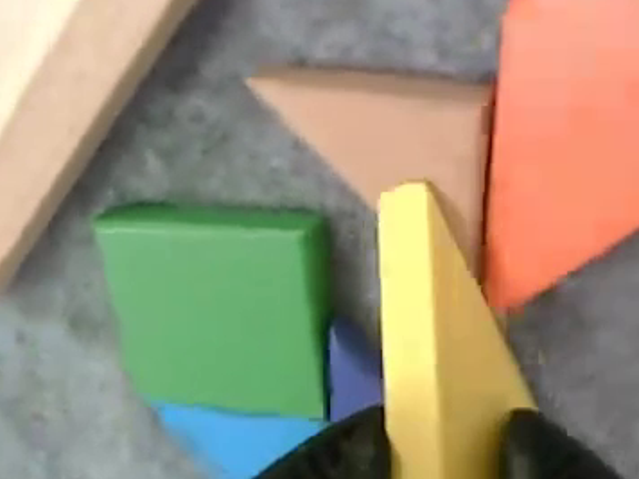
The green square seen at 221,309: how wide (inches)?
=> Roughly 1.5 inches.
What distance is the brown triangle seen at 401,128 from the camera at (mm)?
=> Roughly 121 millimeters.
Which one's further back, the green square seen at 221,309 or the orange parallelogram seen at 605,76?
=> The green square.
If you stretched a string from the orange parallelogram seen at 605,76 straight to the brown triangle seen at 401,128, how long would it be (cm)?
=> Roughly 3.0 centimeters.
